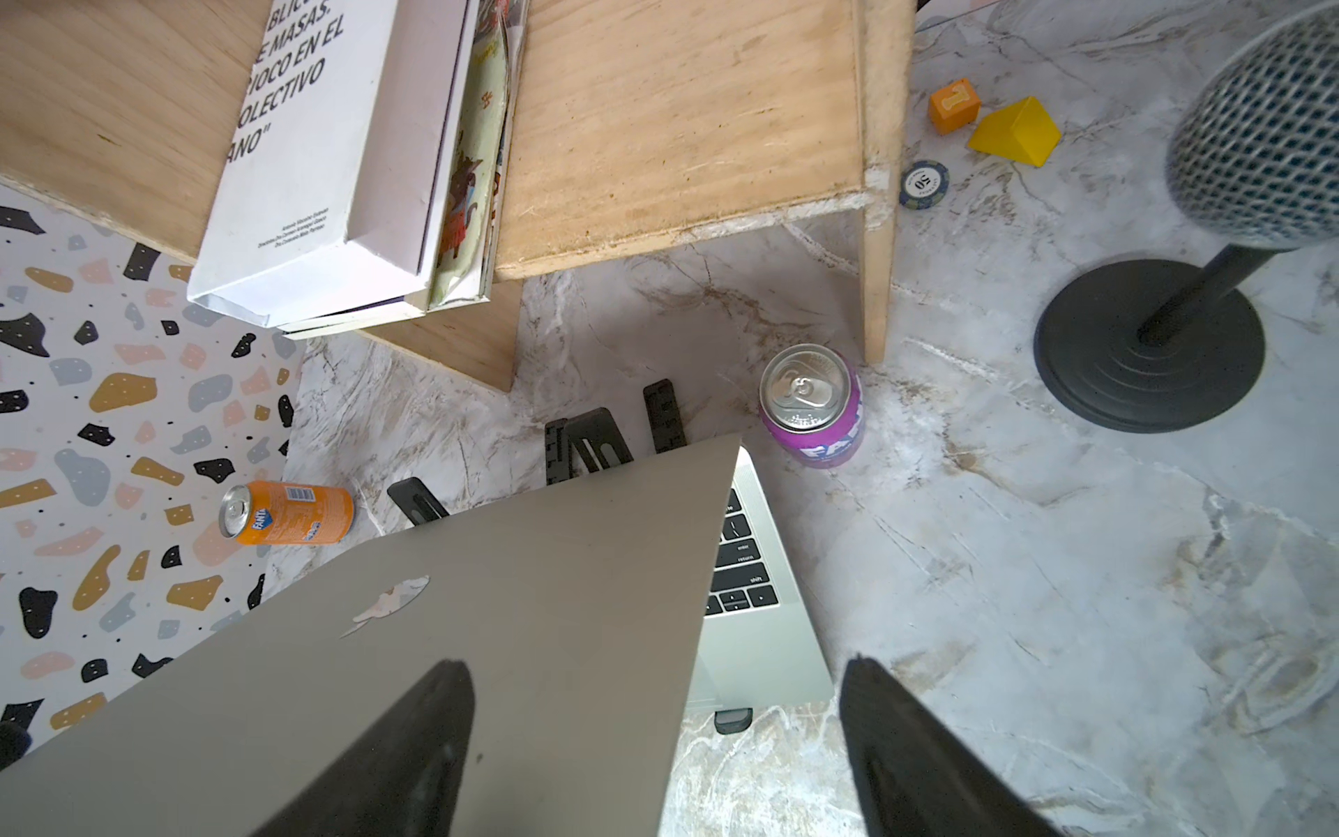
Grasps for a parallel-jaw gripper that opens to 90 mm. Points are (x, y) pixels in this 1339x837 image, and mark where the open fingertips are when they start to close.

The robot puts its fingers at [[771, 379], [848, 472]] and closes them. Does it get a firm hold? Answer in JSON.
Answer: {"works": false, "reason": "blocked"}

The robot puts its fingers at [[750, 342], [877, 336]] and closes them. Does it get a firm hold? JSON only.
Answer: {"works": false, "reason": "slips"}

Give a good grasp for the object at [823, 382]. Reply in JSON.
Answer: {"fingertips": [[749, 408], [881, 403]]}

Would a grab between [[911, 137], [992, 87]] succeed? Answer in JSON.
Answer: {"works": true}

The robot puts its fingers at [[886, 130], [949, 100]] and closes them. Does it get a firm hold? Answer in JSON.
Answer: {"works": false, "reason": "finger_hits_object"}

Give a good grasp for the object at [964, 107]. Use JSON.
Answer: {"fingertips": [[921, 127], [987, 96]]}

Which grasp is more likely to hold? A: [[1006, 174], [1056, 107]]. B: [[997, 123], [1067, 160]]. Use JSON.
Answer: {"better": "A", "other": "slips"}

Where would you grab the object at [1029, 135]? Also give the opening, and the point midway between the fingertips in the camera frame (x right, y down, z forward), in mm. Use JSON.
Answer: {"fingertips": [[986, 172], [1047, 100]], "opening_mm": 68, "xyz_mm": [286, -209, 376]}

